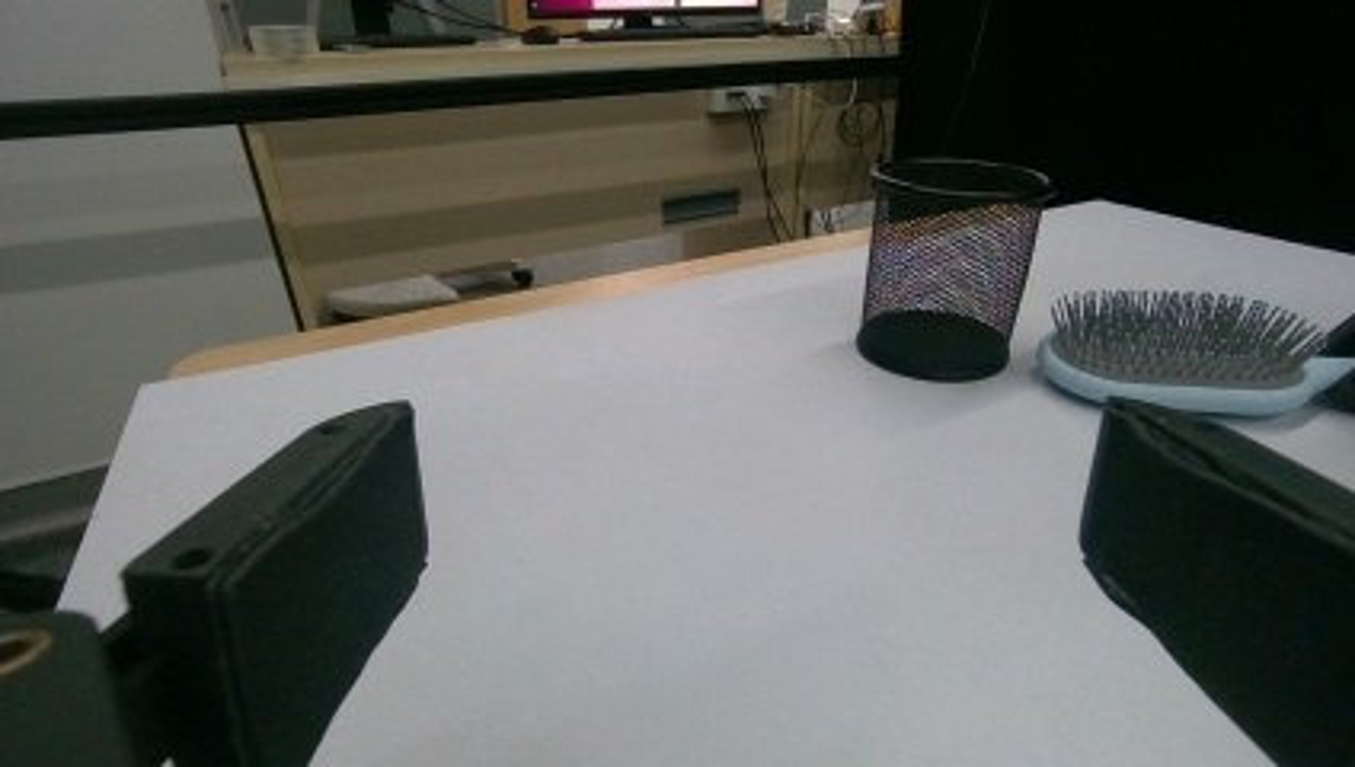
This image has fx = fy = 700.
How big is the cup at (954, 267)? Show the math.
Actual span ~ 12.1 cm
Edge pixels: (944, 377), (965, 161)
Span in the image = sqrt((965 - 944)**2 + (377 - 161)**2) = 217 px
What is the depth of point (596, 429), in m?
0.33
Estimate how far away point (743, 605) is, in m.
0.23
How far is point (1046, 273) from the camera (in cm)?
50.6
